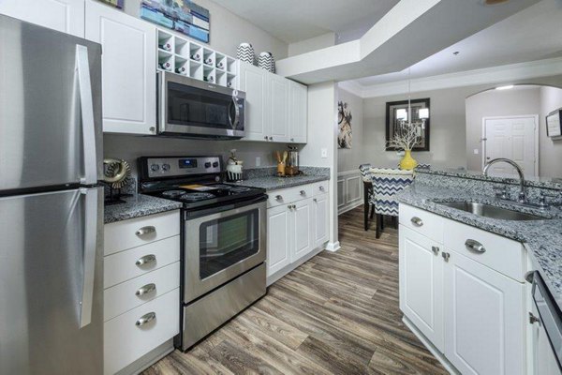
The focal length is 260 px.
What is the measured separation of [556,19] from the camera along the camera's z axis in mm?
3166

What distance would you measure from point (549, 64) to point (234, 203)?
6.17 metres

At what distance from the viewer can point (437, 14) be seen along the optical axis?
171 cm

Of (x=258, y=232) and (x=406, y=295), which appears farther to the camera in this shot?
(x=258, y=232)

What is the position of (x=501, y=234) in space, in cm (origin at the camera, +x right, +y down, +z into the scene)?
(91, 20, 107)

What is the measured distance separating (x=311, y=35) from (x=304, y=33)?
0.34 ft

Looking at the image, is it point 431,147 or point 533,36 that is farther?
point 431,147

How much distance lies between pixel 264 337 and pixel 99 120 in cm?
158

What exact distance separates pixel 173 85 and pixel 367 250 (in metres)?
2.80

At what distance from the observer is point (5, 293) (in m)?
0.86

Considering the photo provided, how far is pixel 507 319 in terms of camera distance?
1053 millimetres

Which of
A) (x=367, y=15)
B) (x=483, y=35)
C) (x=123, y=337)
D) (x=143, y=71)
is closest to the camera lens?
(x=123, y=337)

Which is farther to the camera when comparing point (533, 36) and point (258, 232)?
point (533, 36)

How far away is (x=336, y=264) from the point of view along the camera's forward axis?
9.43 feet

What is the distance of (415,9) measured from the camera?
5.80 feet

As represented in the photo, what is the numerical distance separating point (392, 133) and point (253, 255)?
16.9 feet

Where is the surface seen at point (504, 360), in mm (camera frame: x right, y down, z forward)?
(924, 714, 1069)

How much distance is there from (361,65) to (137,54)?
6.62ft

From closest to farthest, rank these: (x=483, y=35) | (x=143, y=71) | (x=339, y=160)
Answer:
(x=143, y=71)
(x=483, y=35)
(x=339, y=160)

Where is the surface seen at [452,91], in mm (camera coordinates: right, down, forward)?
(3559, -1988, 5355)

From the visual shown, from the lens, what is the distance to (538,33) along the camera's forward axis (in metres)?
3.54

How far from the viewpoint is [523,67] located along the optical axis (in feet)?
15.5

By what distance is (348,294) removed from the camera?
2.27 meters
